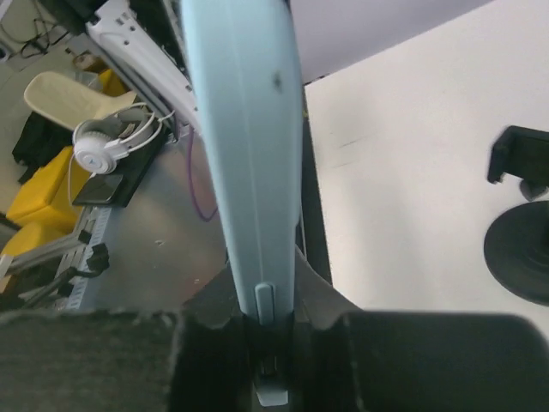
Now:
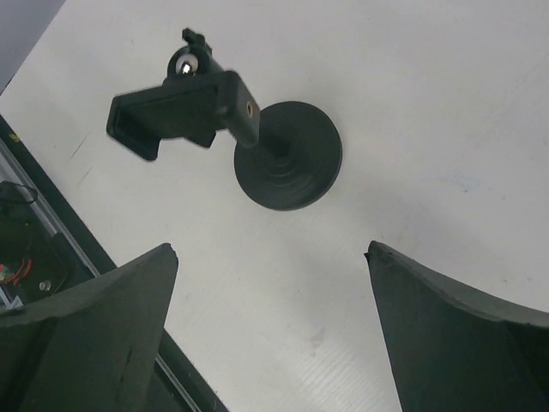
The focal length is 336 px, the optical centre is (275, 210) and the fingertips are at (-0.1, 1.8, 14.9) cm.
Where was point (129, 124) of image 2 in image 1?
[507, 153]
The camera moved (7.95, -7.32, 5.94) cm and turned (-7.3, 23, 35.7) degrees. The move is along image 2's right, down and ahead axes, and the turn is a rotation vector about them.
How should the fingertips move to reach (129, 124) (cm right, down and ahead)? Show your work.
In image 1: (507, 153)
Lens distortion: small
Without the rotation = (507, 153) rotated by (7.3, -23, -35.7) degrees = (280, 45)
Disparity in x = 280 - 129 = 151 px
Pixels from centre = 280 - 275 = 5 px
Depth = (focal length × move right - pixels from centre × move ahead) / disparity = (336 × 7.95 - 5 × 5.94) / 151 = (2671.2 - 29.7) / 151 = 2641.5 / 151 = 17.5 cm
Right of the camera = (x - centre x) × depth / focal length = (129 - 275) × 17.5 / 336 = -7.6 cm
Down from the camera = (y - centre y) × depth / focal length = (124 - 210) × 17.5 / 336 = -4.5 cm
From the fingertips = (right, down, depth) - fingertips = (-7.6, -4.5, 17.5) - (-0.1, 1.8, 14.9) = (-7.5, -6.3, 2.6) cm
Is that point where the fingertips would close? no
